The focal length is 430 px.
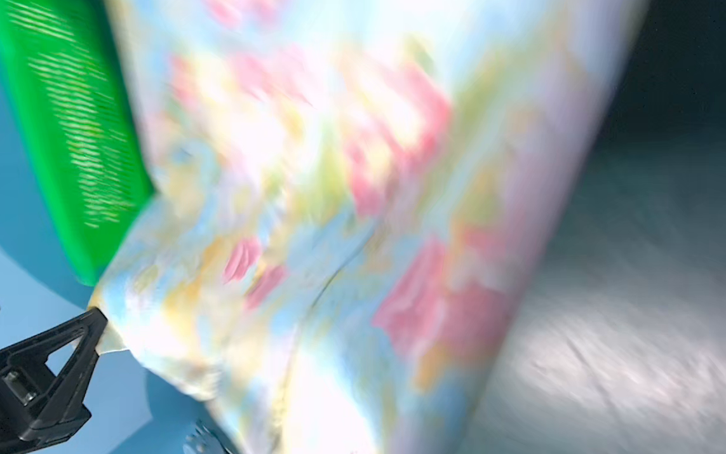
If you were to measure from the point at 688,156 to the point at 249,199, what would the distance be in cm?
23.3

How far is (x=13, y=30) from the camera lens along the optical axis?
1.671 feet

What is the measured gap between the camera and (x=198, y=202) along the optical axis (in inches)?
13.36

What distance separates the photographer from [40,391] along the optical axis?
1.034 ft

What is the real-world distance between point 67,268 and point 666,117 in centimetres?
82.7

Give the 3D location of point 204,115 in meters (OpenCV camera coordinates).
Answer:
(-0.111, -0.072, 0.315)

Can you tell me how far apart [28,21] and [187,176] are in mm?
339

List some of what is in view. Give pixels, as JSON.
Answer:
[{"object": "green mesh basket", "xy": [64, 106]}]

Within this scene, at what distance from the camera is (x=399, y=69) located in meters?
0.166

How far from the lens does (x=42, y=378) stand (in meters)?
0.320

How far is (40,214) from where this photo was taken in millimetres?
702

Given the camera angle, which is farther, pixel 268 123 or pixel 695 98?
pixel 268 123

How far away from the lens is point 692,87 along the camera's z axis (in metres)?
0.111

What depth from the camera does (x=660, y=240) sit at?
0.407ft

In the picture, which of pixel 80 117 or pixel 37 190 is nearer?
pixel 80 117

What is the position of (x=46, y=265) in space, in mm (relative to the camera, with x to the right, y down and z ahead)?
(-501, 61, 700)

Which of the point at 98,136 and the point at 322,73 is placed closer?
the point at 322,73

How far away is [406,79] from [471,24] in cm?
3.2
